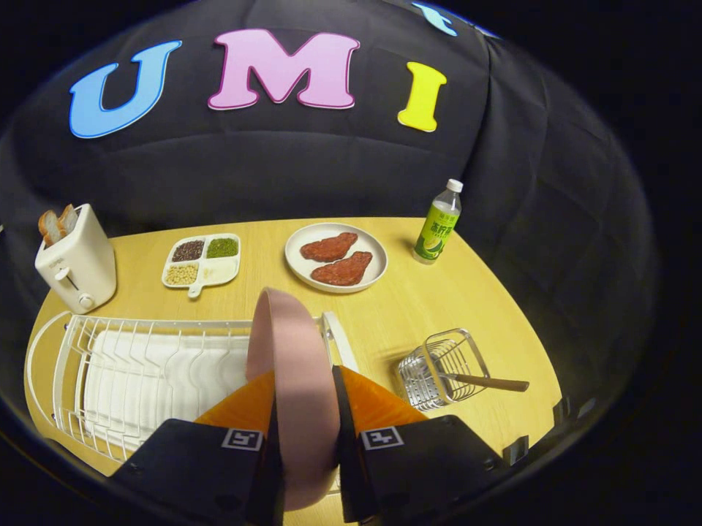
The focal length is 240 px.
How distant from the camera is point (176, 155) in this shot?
0.364m

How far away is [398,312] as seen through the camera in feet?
1.290

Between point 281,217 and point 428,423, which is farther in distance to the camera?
point 281,217

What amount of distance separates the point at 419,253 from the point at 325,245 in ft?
0.666

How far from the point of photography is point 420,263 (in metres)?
0.511

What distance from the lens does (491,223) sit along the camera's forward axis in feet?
2.795

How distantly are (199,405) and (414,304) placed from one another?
38.3 cm

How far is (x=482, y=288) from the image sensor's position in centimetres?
47.9

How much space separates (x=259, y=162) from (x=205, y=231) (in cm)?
22.0

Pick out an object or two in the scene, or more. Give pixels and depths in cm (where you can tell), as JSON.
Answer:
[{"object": "wooden-handled spoon", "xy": [485, 381]}, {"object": "pale wooden desk", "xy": [423, 307], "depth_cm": 41.3}, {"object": "round pink plate", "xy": [292, 365]}, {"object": "small wire basket", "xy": [442, 369]}]

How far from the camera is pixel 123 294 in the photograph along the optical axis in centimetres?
28.7

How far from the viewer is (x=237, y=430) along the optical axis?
0.183 ft

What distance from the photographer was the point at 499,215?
815mm

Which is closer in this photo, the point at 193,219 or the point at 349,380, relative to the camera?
the point at 349,380

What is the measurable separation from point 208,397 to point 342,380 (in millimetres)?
216

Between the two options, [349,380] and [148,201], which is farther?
[148,201]

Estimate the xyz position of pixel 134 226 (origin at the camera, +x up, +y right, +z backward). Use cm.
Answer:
(11.9, -53.9, -41.3)

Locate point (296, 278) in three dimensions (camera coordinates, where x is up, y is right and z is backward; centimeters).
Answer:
(-3.1, -9.4, -40.8)
